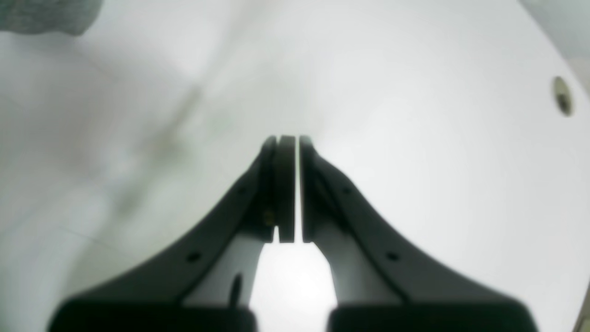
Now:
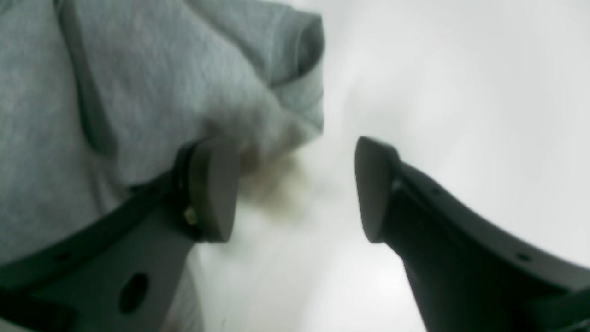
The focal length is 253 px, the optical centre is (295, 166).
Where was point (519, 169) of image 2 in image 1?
[448, 230]
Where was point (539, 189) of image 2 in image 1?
[457, 246]
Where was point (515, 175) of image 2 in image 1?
[444, 235]
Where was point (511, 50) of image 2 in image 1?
[456, 144]
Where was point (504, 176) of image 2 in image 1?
[438, 234]
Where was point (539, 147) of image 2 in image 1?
[461, 217]
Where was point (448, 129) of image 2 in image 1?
[410, 194]
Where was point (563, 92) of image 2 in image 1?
[480, 181]
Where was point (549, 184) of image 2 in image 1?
[463, 243]
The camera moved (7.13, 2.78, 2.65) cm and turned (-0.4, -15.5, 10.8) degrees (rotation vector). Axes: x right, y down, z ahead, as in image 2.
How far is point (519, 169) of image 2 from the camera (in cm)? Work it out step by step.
Same point in image 1: (448, 230)
Lens distortion: small
Corrected for the turn = (448, 230) rotated by (0.4, 15.5, -10.8) degrees = (575, 199)
Shift in x = 575 − 519 = 56 px
Pixels from centre = 575 − 295 = 280 px
Depth = (focal length × move right − pixels from centre × move ahead) ÷ shift = (253 × 7.13 − 280 × 2.65) ÷ 56 = (1803.89 − 742) ÷ 56 = 1061.89 ÷ 56 = 19.0 cm
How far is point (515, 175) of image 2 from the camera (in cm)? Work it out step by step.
Same point in image 1: (444, 235)
Lens distortion: small
Corrected for the turn = (444, 235) rotated by (0.4, 15.5, -10.8) degrees = (570, 206)
Shift in x = 570 − 515 = 55 px
Pixels from centre = 570 − 295 = 275 px
Depth = (focal length × move right − pixels from centre × move ahead) ÷ shift = (253 × 7.13 − 275 × 2.65) ÷ 55 = (1803.89 − 728.75) ÷ 55 = 1075.14 ÷ 55 = 19.5 cm
